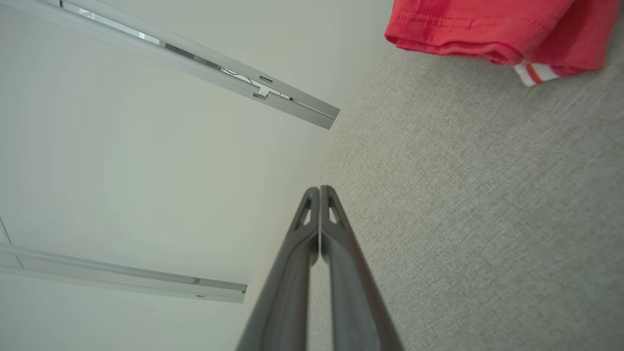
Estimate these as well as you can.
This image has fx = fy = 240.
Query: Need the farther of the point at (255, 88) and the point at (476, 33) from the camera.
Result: point at (255, 88)
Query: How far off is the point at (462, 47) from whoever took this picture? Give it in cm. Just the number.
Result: 14.1
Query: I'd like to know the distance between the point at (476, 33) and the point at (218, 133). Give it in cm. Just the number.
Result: 71.9
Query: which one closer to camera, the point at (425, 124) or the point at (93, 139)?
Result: point at (425, 124)
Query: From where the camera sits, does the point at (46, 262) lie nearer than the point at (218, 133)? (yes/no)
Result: no
